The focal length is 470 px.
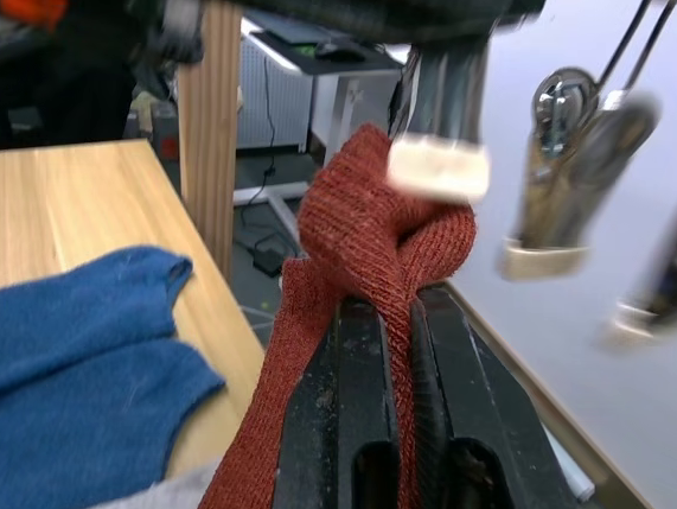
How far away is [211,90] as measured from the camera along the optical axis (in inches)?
15.40

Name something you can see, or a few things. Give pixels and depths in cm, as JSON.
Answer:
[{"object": "rust-red sock", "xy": [375, 235], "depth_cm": 8.7}]

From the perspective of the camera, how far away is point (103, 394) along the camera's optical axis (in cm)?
26.9

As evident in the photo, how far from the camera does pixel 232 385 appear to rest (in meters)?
0.293

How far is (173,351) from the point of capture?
29.5 cm

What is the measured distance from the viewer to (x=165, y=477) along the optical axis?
242 mm

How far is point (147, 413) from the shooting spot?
26.3cm

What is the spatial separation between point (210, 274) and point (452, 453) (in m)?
0.324

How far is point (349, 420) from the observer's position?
6.2 centimetres

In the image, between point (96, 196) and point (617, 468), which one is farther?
point (617, 468)

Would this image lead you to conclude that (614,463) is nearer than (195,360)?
No

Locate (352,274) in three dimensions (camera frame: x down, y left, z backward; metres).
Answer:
(0.004, -0.003, -0.086)

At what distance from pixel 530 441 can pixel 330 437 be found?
0.026m

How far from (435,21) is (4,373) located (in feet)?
0.957

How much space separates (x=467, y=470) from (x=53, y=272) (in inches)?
14.13

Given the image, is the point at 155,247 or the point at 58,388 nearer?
the point at 58,388

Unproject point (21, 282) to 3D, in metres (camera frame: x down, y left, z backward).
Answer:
(0.019, 0.216, -0.318)

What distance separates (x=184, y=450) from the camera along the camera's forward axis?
0.837ft
